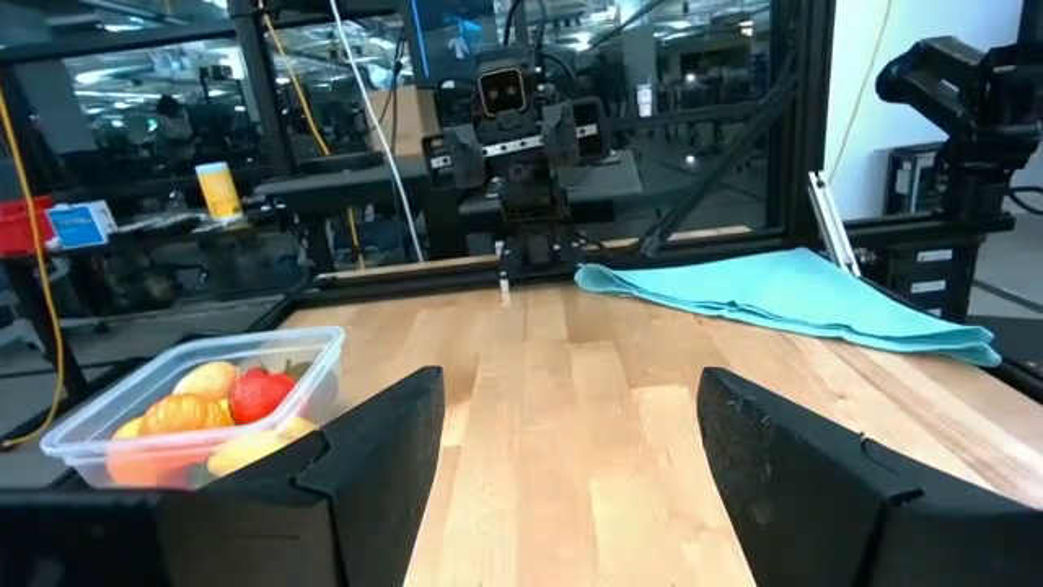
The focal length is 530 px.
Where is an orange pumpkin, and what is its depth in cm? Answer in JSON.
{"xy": [183, 413], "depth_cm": 36.6}
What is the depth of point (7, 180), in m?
2.47
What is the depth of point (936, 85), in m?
0.68
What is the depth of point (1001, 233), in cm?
73.2
